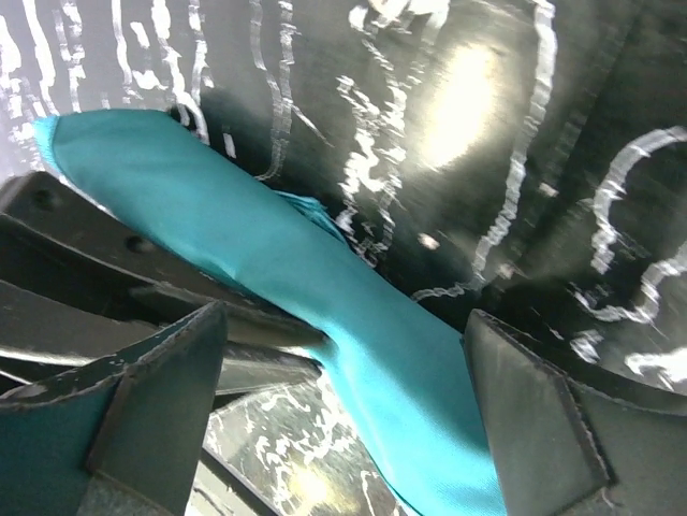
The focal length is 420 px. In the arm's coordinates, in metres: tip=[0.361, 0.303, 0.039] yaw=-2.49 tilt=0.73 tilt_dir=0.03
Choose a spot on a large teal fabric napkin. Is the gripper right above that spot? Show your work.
Large teal fabric napkin: pixel (392, 359)
Where the gripper would land: (383, 285)
Gap right in the image ≈ 0.025 m
Gap up in the image ≈ -0.002 m
Image right, in the arm's axes = (cos(yaw), sin(yaw)) = (cos(-2.49), sin(-2.49)) = (-0.795, -0.606)
Image up, in the arm's axes = (-sin(yaw), cos(yaw)) = (0.606, -0.795)
Move = gap right × image right + gap up × image up = 0.025 × (-0.795, -0.606) + (-0.002) × (0.606, -0.795) = (-0.021, -0.014) m
Goal = tip + move = (0.361, 0.303) + (-0.021, -0.014) = (0.340, 0.289) m
Length of the move = √((-0.021)² + (-0.014)²) = 0.025 m
Lined up (within 0.02 m)? 0.025 ≥ 0.02, so no
